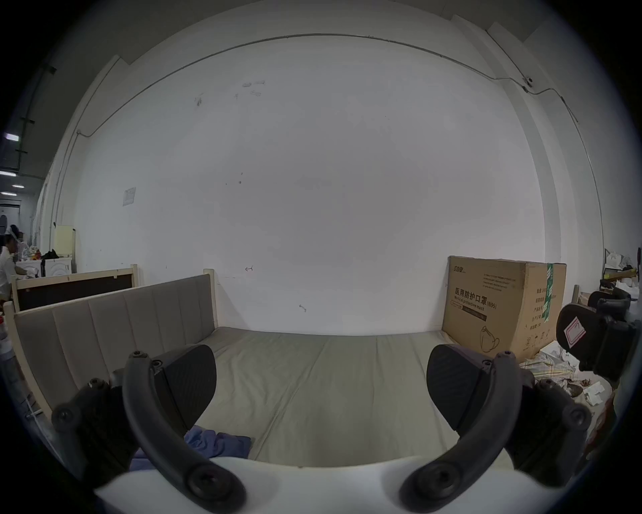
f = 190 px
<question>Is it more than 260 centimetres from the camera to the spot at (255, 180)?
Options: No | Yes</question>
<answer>No</answer>
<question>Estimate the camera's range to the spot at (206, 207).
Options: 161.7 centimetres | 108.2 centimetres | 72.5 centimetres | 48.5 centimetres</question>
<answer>108.2 centimetres</answer>
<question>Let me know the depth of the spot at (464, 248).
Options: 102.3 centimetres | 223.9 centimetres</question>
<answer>102.3 centimetres</answer>
